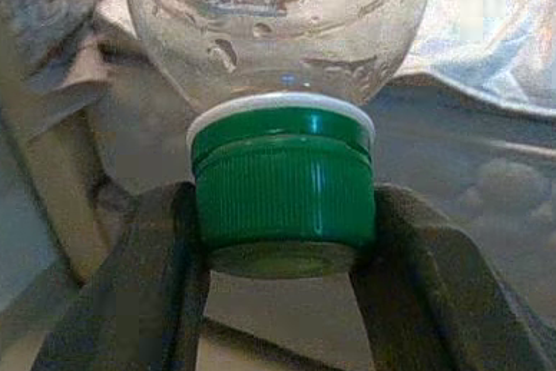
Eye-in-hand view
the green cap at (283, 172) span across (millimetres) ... 27
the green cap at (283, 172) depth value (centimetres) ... 8.2
